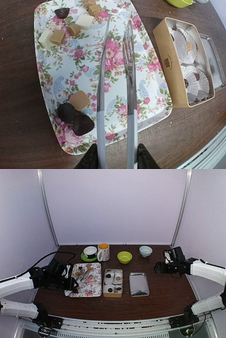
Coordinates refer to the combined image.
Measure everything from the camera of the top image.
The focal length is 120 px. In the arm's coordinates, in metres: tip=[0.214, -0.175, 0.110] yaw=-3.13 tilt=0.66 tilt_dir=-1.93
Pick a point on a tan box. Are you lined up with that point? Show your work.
Tan box: pixel (167, 63)
Where the gripper would land, going straight down: (117, 149)
Gap right in the picture ~ 0.126 m
Gap up in the picture ~ 0.125 m
Picture right, in the arm's axes = (cos(yaw), sin(yaw)) = (cos(-3.13), sin(-3.13)) = (-1.000, -0.012)
Picture up, in the arm's axes = (-sin(yaw), cos(yaw)) = (0.012, -1.000)
Move = gap right * picture right + gap up * picture up = 0.126 * (-1.000, -0.012) + 0.125 * (0.012, -1.000) = (-0.124, -0.127) m
New position = tip + move = (0.214, -0.175) + (-0.124, -0.127) = (0.090, -0.302) m
Distance to move = sqrt((-0.124)**2 + (-0.127)**2) = 0.177 m
Lined up (within 0.02 m)? 0.177 >= 0.02, so no
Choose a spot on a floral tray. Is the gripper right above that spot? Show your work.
Floral tray: pixel (152, 91)
Where the gripper would land, going straight down: (117, 149)
Gap right in the picture ~ 0.095 m
Gap up in the picture ~ 0.068 m
Picture right, in the arm's axes = (cos(yaw), sin(yaw)) = (cos(-3.13), sin(-3.13)) = (-1.000, -0.012)
Picture up, in the arm's axes = (-sin(yaw), cos(yaw)) = (0.012, -1.000)
Move = gap right * picture right + gap up * picture up = 0.095 * (-1.000, -0.012) + 0.068 * (0.012, -1.000) = (-0.094, -0.069) m
New position = tip + move = (0.214, -0.175) + (-0.094, -0.069) = (0.120, -0.244) m
Distance to move = sqrt((-0.094)**2 + (-0.069)**2) = 0.117 m
Lined up (within 0.02 m)? 0.117 >= 0.02, so no
